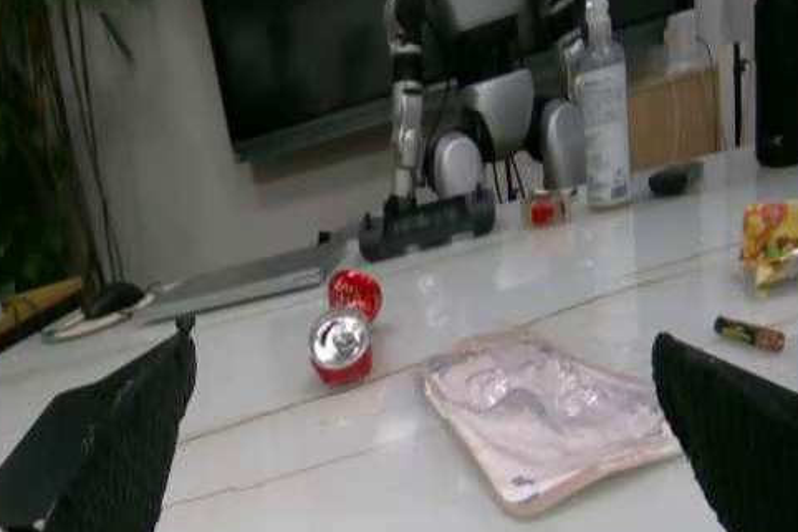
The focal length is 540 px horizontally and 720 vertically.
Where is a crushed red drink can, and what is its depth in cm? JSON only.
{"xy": [341, 335], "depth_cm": 45.8}
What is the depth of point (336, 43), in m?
2.32
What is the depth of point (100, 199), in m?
2.65
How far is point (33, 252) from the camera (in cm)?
252.3
